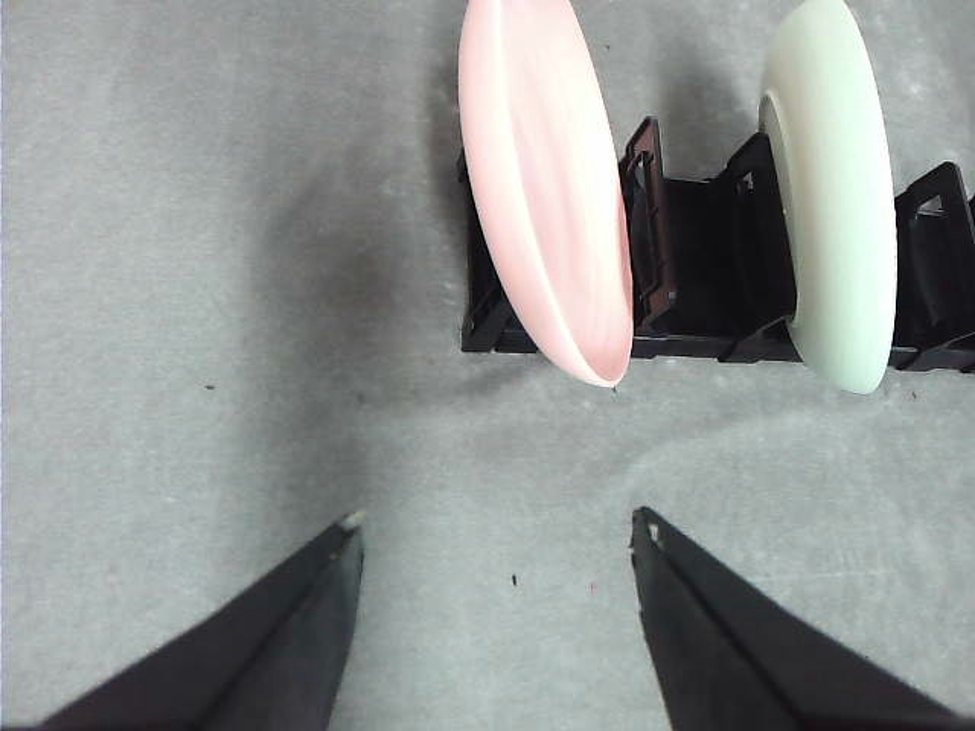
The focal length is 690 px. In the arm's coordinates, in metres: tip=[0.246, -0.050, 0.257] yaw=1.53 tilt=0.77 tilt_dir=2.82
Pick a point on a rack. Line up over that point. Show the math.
Rack: pixel (701, 291)
Spot straight below the gripper: (378, 602)
Error right in the image ≈ 0.183 m
Error up in the image ≈ 0.181 m
Image right, in the arm's axes = (cos(yaw), sin(yaw)) = (cos(1.53), sin(1.53)) = (0.041, 0.999)
Image up, in the arm's axes = (-sin(yaw), cos(yaw)) = (-0.999, 0.041)
Move = error right * image right + error up * image up = 0.183 * (0.041, 0.999) + 0.181 * (-0.999, 0.041) = (-0.173, 0.190) m
Goal = tip + move = (0.246, -0.050) + (-0.173, 0.190) = (0.073, 0.140) m
Distance to move = sqrt((-0.173)^2 + 0.190^2) = 0.257 m
Lined up before moving (within 0.02 m)? 0.257 >= 0.02, so no
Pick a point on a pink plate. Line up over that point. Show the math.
Pink plate: pixel (549, 183)
Spot straight below the gripper: (378, 602)
Error right in the image ≈ 0.060 m
Error up in the image ≈ 0.186 m
Image right, in the arm's axes = (cos(yaw), sin(yaw)) = (cos(1.53), sin(1.53)) = (0.041, 0.999)
Image up, in the arm's axes = (-sin(yaw), cos(yaw)) = (-0.999, 0.041)
Move = error right * image right + error up * image up = 0.060 * (0.041, 0.999) + 0.186 * (-0.999, 0.041) = (-0.183, 0.068) m
Goal = tip + move = (0.246, -0.050) + (-0.183, 0.068) = (0.063, 0.018) m
Distance to move = sqrt((-0.183)^2 + 0.068^2) = 0.195 m
Lined up before moving (within 0.02 m)? 0.195 >= 0.02, so no
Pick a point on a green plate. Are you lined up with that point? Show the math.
Green plate: pixel (838, 183)
Spot straight below the gripper: (378, 602)
Error right in the image ≈ 0.159 m
Error up in the image ≈ 0.154 m
Image right, in the arm's axes = (cos(yaw), sin(yaw)) = (cos(1.53), sin(1.53)) = (0.041, 0.999)
Image up, in the arm's axes = (-sin(yaw), cos(yaw)) = (-0.999, 0.041)
Move = error right * image right + error up * image up = 0.159 * (0.041, 0.999) + 0.154 * (-0.999, 0.041) = (-0.147, 0.165) m
Goal = tip + move = (0.246, -0.050) + (-0.147, 0.165) = (0.099, 0.115) m
Distance to move = sqrt((-0.147)^2 + 0.165^2) = 0.221 m
Lined up (within 0.02 m)? 0.221 >= 0.02, so no
